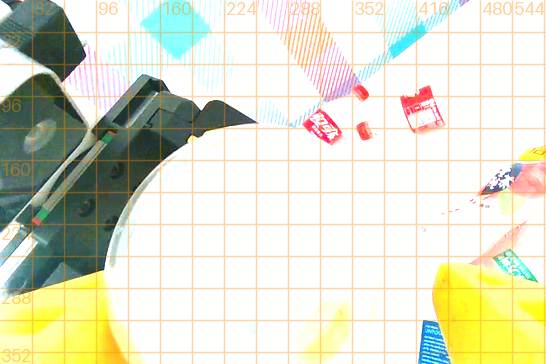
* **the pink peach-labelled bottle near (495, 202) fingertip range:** 34cm
